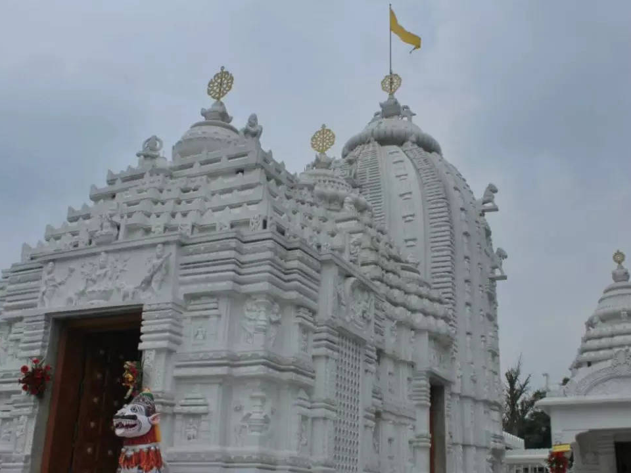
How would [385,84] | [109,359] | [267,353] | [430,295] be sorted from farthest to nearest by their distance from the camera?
[385,84] → [430,295] → [109,359] → [267,353]

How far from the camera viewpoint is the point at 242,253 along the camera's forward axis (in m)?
12.3

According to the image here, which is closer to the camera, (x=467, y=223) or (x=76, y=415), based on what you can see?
(x=76, y=415)

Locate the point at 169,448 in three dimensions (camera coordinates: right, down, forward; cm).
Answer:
(-236, 342, 1135)

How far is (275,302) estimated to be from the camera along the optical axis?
1209 cm

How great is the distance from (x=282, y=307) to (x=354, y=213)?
20.7 ft

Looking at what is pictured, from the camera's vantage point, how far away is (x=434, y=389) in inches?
764

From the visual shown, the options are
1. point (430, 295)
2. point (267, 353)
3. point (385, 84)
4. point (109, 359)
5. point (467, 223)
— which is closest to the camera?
point (267, 353)

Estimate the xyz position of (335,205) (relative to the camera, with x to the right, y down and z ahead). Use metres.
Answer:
(0.55, -0.83, 18.93)

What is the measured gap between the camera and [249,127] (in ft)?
48.0

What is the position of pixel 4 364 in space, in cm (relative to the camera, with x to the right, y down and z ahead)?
(-607, 250, 1390)

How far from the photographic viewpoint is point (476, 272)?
23697mm

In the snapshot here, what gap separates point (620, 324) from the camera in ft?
71.4

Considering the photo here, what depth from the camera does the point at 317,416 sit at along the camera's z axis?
478 inches

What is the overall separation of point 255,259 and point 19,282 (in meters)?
5.38

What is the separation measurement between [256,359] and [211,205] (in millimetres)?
3569

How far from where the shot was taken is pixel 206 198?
13765mm

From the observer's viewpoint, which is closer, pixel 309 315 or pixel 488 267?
pixel 309 315

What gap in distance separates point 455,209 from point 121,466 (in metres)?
15.9

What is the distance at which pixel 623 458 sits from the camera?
71.5 ft

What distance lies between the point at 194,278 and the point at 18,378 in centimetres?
414

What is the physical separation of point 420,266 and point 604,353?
246 inches

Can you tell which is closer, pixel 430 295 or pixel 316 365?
pixel 316 365
